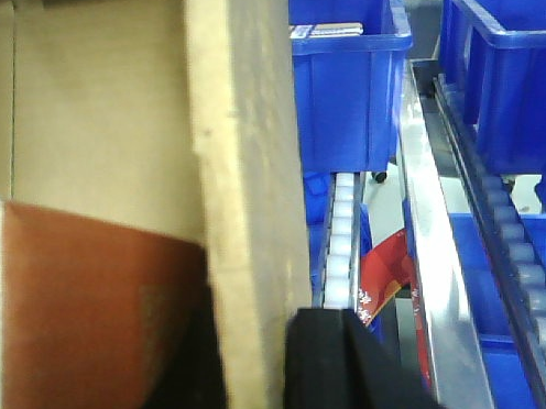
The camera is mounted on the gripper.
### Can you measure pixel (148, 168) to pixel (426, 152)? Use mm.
511 mm

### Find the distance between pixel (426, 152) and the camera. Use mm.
721 mm

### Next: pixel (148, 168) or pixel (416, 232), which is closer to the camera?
pixel (148, 168)

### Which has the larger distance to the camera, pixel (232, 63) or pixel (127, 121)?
pixel (127, 121)

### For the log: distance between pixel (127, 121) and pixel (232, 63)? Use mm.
225 mm

